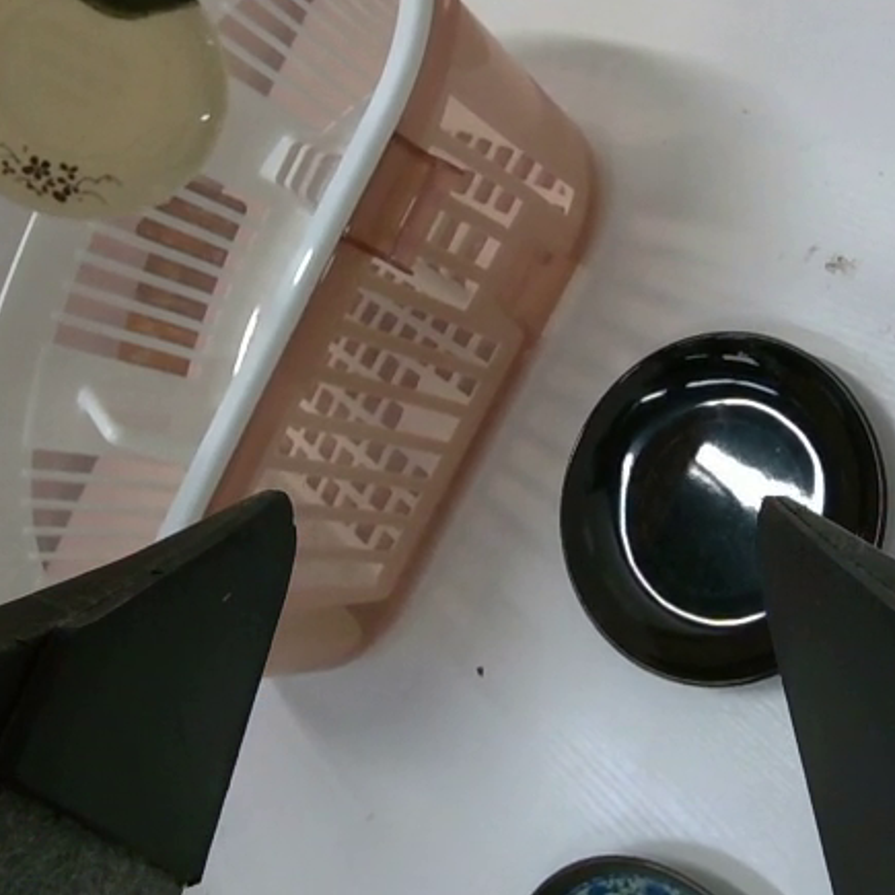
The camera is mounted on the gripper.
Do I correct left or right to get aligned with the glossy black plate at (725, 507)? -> right
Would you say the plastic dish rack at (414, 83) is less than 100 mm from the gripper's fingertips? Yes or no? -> No
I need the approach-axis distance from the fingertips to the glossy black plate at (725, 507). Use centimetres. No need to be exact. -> 11
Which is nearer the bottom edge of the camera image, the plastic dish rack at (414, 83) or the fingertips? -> The fingertips
